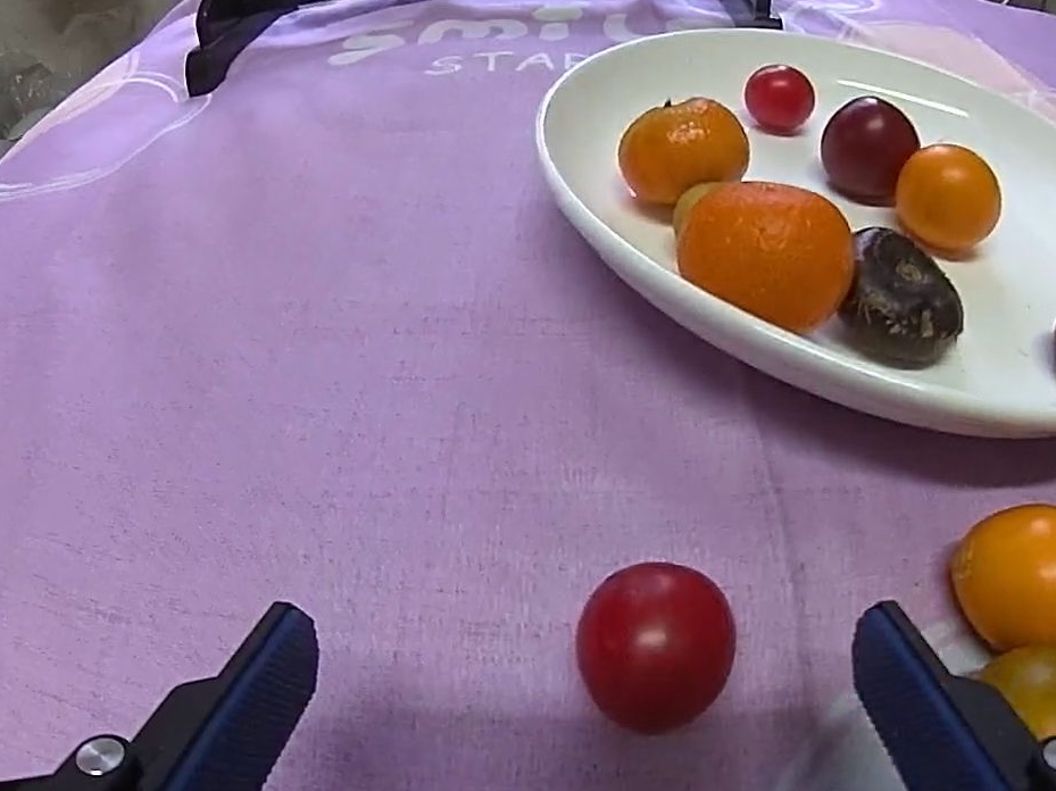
If the red cherry tomato seen at (779, 97) were pushed sideways toward the image's nearest edge, would it go left or right?
right
Which image half, left or right, should the arm drop a lid in so it shares a side with the red cherry tomato seen at (779, 97)?
right
